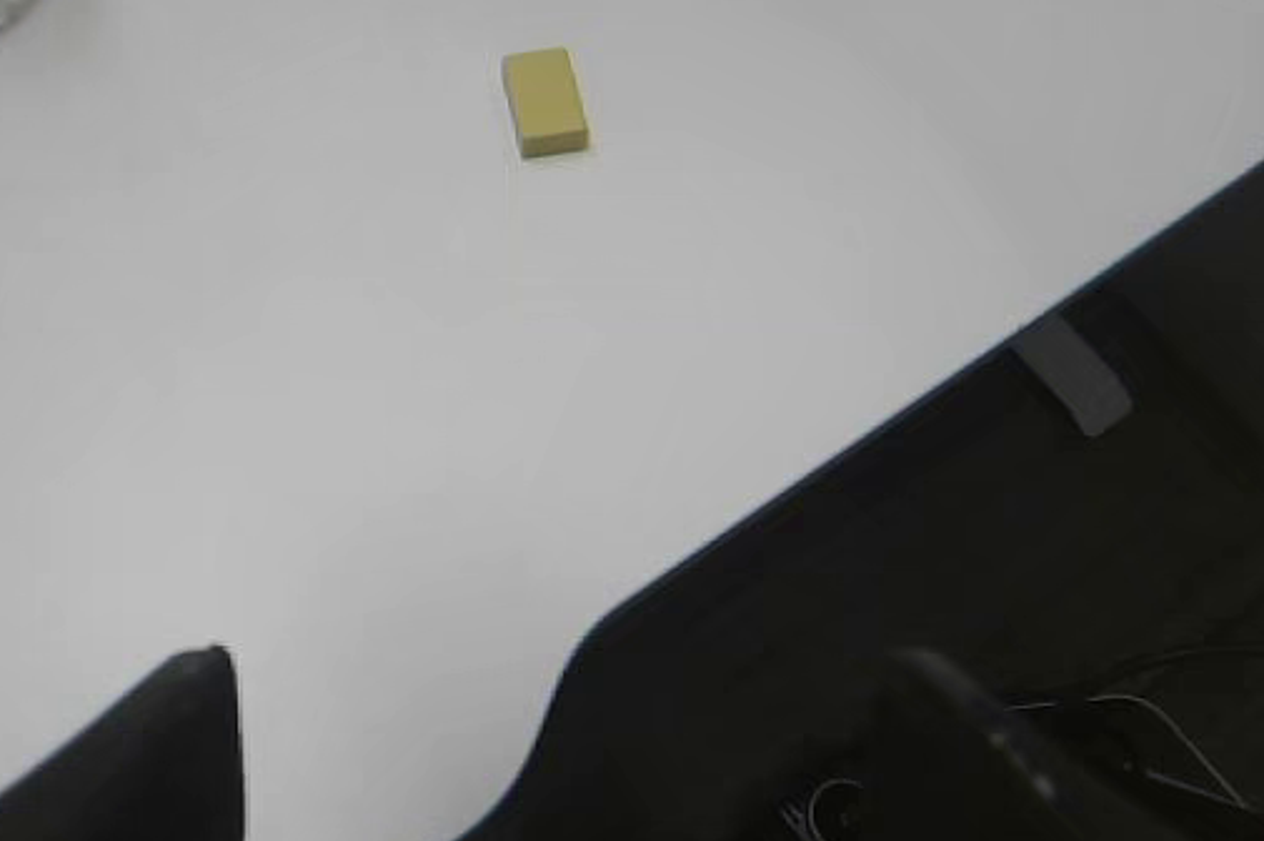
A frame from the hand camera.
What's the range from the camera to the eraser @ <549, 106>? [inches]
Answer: 14.8 inches.
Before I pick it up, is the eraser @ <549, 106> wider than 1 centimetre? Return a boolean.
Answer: True
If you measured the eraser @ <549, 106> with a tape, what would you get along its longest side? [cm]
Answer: 3.4 centimetres.
